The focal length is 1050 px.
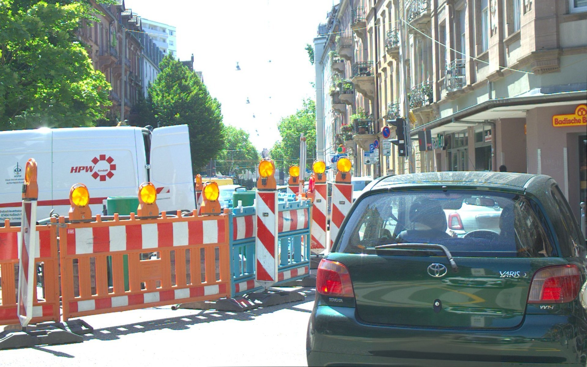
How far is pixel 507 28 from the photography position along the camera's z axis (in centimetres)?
2888

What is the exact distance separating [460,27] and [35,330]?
95.1ft

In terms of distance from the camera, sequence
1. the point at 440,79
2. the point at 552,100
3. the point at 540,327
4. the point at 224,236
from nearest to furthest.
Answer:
the point at 540,327, the point at 224,236, the point at 552,100, the point at 440,79

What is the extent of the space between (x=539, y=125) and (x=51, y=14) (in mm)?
13719

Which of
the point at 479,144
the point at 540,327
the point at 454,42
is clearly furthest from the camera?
the point at 454,42

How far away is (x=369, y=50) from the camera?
7390 cm

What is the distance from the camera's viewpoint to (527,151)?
94.0 feet

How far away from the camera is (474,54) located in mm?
35942

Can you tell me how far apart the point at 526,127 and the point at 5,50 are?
1510cm

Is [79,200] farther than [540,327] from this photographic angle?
Yes

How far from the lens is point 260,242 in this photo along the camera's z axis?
12149mm

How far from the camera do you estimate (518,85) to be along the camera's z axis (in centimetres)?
2799

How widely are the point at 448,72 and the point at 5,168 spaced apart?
74.1 feet

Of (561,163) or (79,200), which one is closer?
(79,200)

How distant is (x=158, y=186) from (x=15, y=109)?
11.3 meters

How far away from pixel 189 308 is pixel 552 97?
14117 millimetres

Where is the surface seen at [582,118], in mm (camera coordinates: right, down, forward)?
(6630, -1389, 23870)

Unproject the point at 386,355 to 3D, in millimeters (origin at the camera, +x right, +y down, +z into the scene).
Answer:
(513, 936, 5630)

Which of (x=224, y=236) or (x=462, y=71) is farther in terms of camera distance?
(x=462, y=71)

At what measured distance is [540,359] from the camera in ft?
18.0

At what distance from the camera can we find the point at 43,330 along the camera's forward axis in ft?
30.9

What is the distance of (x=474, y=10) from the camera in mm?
35475

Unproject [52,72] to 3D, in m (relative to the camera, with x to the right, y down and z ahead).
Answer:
(-6.79, -3.03, 29.75)
